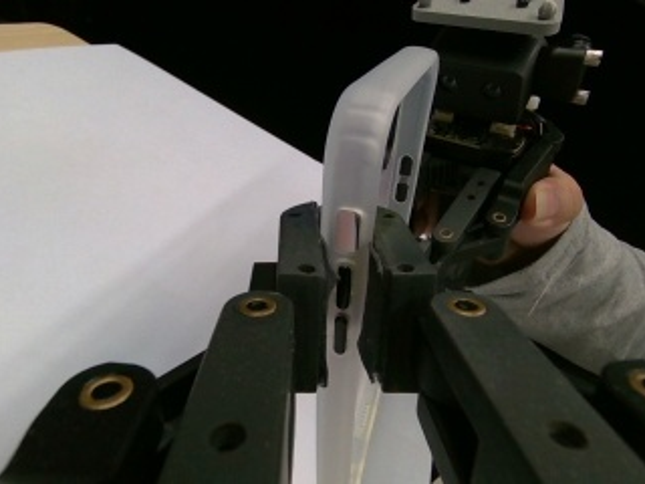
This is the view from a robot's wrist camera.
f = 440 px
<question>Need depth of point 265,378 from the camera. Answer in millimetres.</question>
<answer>59 millimetres or so.</answer>
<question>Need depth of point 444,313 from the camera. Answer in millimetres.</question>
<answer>74 millimetres or so.</answer>
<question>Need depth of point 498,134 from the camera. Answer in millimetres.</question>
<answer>195 millimetres or so.</answer>
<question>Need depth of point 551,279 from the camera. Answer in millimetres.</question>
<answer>272 millimetres or so.</answer>
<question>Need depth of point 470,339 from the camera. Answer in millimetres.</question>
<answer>67 millimetres or so.</answer>
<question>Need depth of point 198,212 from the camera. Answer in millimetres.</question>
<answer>371 millimetres or so.</answer>
